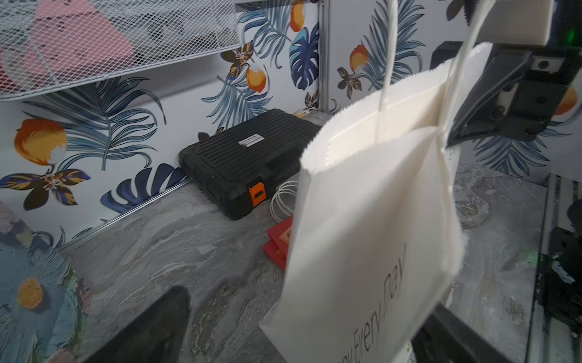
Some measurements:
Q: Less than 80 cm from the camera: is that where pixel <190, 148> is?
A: yes
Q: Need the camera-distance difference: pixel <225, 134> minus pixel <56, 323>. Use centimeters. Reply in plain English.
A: Estimated 33.8 cm.
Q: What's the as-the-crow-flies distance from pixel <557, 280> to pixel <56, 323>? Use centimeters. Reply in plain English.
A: roughly 76.0 cm
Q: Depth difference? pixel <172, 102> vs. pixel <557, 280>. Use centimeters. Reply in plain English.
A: Close to 20.2 cm.
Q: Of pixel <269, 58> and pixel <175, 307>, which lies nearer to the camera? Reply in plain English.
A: Pixel <175, 307> is nearer the lens.
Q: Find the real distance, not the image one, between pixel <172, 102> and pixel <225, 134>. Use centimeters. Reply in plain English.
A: 15.3 cm
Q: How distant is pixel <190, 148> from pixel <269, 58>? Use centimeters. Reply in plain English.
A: Looks like 36.8 cm.
